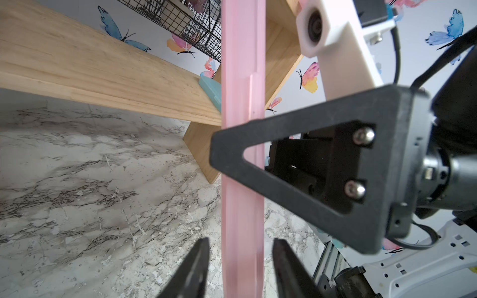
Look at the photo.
wrist-cam vertical offset from the gripper axis to the pink case at 244,13	10.7 cm up
end effector approach distance the pink case at 244,13	3.6 cm
